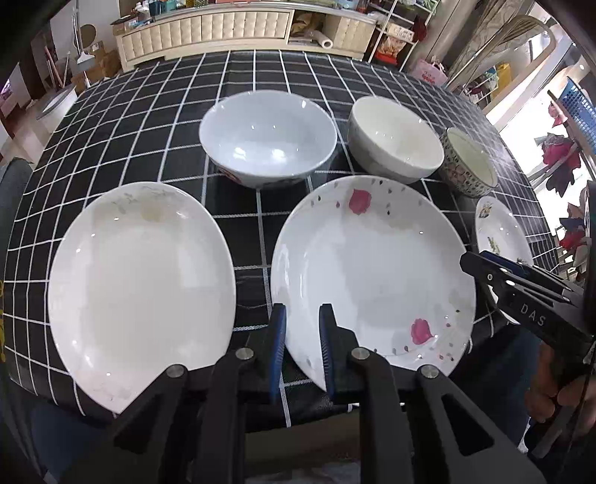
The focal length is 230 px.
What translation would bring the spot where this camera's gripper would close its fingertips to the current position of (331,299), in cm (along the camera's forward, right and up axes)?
(3.5, 2.2, -0.2)

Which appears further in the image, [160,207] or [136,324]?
[160,207]

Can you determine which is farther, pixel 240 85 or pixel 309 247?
pixel 240 85

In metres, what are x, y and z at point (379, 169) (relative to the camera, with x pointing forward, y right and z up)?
(0.191, 0.071, 0.073)

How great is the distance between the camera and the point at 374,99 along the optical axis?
0.653 ft

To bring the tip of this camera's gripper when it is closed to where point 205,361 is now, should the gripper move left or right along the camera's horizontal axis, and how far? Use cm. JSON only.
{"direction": "left", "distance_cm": 5.9}

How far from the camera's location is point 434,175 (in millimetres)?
253

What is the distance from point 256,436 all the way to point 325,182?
225 millimetres

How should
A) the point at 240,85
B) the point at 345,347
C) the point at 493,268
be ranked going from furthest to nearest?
the point at 240,85
the point at 493,268
the point at 345,347

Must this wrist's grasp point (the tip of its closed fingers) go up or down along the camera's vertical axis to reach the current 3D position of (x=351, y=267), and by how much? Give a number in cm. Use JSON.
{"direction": "up", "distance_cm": 2.1}

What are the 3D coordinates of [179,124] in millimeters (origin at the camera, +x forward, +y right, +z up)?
(209, -142, 145)

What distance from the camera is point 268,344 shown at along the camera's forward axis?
0.264ft

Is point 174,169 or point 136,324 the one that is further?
point 174,169

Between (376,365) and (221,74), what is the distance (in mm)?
395

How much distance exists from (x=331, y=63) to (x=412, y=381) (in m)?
0.480

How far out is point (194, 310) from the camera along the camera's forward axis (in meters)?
0.142

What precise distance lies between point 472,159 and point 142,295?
0.421m

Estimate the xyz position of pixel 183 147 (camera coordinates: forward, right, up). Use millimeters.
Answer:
(198, -123, 106)

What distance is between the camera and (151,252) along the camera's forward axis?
0.495 feet

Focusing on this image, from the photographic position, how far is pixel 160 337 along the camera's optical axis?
0.432 ft

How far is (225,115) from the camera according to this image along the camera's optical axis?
0.539 ft

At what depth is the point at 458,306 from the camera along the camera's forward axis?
0.545ft

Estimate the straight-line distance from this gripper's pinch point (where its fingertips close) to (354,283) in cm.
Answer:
6.1

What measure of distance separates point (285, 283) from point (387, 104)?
0.728 ft

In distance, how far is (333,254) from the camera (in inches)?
6.97

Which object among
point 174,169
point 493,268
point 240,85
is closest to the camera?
point 493,268

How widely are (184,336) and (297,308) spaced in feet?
0.272
